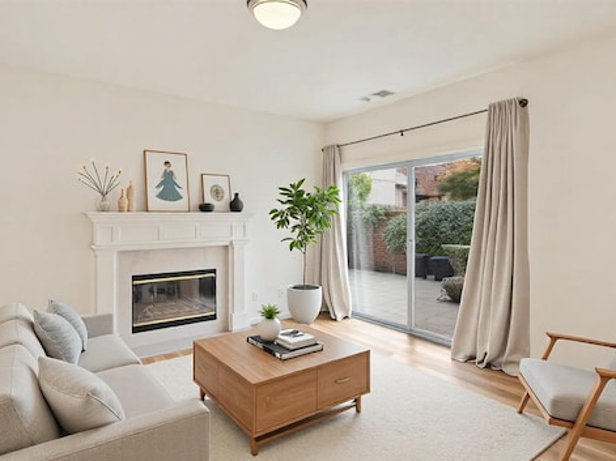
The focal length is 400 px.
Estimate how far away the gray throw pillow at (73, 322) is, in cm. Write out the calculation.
Edge pixels: (49, 299), (87, 343)
Physical size ≈ 40.1 cm
Size in the image = sqrt((87 - 49)^2 + (343 - 299)^2) = 58 px
Distance = focal length * physical size / size in the image = 400 * 40.1 / 58 = 276.6 cm
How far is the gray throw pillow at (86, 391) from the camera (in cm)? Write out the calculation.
Edge pixels: (38, 359), (122, 420)
Physical size ≈ 38.3 cm
Size in the image = sqrt((122 - 38)^2 + (420 - 359)^2) = 104 px
Distance = focal length * physical size / size in the image = 400 * 38.3 / 104 = 147.3 cm
